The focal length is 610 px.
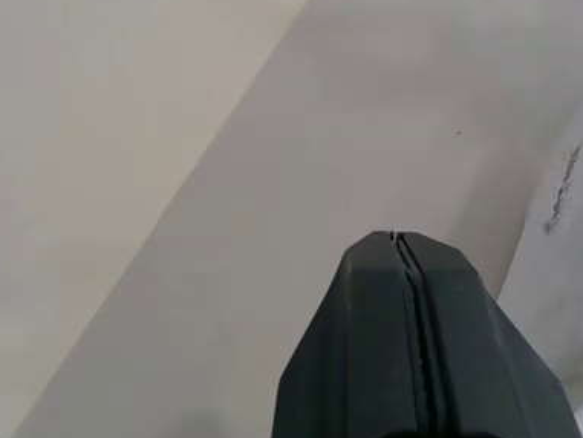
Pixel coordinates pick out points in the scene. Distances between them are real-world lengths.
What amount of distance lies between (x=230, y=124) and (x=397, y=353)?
1.120ft

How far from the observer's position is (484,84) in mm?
392

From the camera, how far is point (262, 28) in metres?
0.52

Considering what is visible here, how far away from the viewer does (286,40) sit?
0.49 meters

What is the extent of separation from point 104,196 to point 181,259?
79mm

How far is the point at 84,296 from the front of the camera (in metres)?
0.28

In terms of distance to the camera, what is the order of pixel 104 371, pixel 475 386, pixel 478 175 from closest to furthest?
pixel 475 386 < pixel 104 371 < pixel 478 175

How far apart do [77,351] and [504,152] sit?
0.24 metres

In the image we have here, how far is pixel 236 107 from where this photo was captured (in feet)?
1.35

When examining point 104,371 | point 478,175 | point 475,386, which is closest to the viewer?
point 475,386

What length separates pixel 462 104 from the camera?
37.4cm

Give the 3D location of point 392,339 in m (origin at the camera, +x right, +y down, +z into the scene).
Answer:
(0.011, 0.013, 0.066)

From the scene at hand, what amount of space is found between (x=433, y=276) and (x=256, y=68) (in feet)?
1.32

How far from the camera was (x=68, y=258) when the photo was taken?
12.20 inches

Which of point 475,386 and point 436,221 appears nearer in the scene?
point 475,386

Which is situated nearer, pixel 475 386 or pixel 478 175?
pixel 475 386

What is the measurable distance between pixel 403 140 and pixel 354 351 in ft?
0.98

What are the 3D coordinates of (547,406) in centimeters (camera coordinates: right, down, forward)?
(2.7, 2.0, 6.2)

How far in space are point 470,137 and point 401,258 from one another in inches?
11.12

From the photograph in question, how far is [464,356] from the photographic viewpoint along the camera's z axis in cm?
6.4

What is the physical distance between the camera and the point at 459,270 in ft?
0.25

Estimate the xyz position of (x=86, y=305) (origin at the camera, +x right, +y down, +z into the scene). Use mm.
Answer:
(-91, 39, 281)
